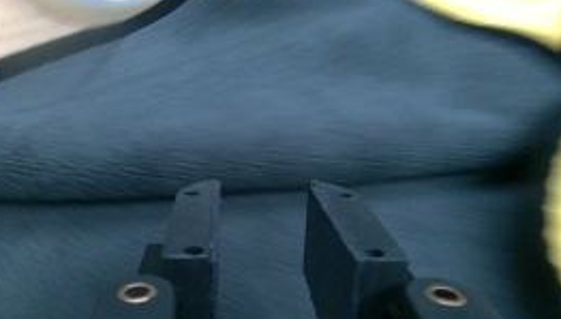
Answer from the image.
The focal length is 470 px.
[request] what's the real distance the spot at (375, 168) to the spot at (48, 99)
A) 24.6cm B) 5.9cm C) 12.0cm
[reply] C
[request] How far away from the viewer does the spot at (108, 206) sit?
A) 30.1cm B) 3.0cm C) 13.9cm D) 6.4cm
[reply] C
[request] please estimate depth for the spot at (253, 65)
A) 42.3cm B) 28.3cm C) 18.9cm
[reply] C
